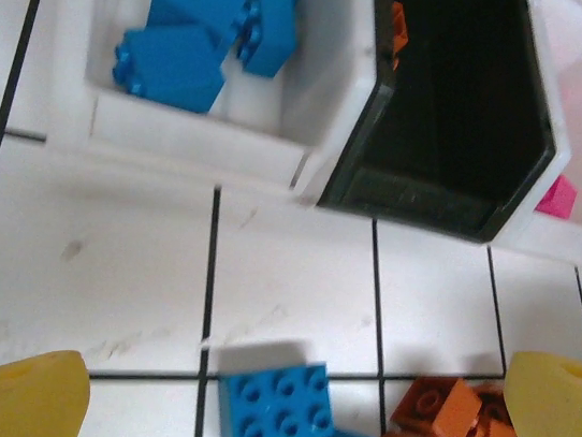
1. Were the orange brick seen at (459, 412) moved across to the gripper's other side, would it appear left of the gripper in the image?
yes
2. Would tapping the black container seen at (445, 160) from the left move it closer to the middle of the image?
no
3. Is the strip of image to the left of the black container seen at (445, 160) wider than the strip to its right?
yes
